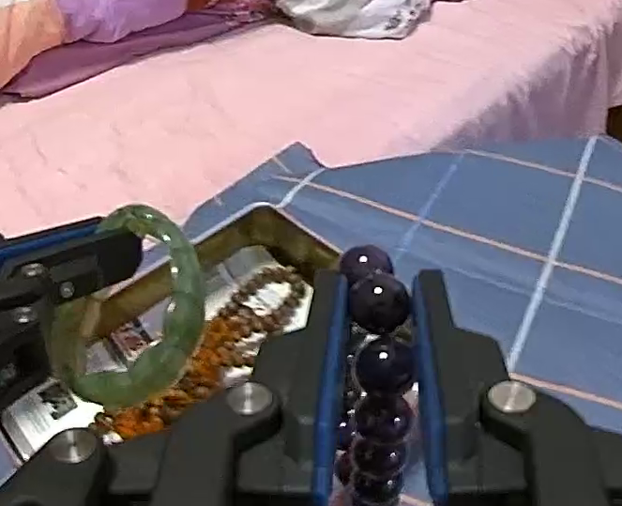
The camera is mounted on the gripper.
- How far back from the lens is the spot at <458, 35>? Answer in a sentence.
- From the lens, the spot at <458, 35> is about 37.1 inches away.
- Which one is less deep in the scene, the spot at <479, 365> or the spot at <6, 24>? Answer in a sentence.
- Of the two, the spot at <479, 365> and the spot at <6, 24>, the one nearest the camera is the spot at <479, 365>.
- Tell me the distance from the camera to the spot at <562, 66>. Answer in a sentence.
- From the viewpoint of this photo, the spot at <562, 66> is 37.2 inches away.
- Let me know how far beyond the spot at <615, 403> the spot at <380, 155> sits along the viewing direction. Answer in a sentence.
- Behind the spot at <615, 403>, at a greater camera distance, sits the spot at <380, 155>, by 17.0 inches.
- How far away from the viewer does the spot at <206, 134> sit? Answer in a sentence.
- The spot at <206, 134> appears at a camera distance of 29.3 inches.
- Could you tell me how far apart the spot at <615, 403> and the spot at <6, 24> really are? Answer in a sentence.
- As the crow flies, the spot at <615, 403> to the spot at <6, 24> is 36.3 inches.
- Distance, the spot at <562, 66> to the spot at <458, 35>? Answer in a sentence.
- The distance separating the spot at <562, 66> and the spot at <458, 35> is roughly 8.2 inches.
